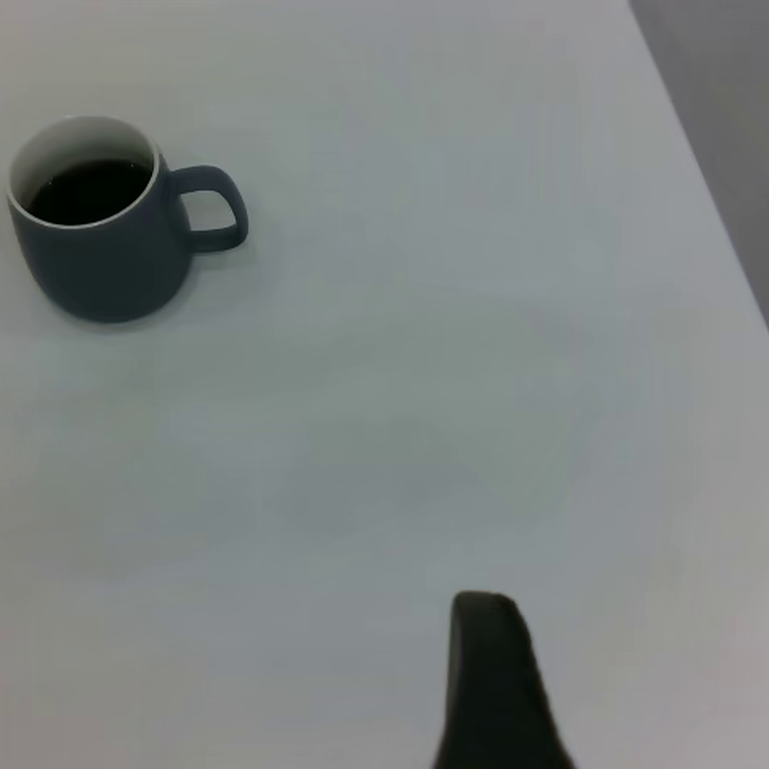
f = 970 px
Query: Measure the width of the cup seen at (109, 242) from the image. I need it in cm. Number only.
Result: 9.7
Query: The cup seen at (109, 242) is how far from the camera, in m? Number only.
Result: 0.511
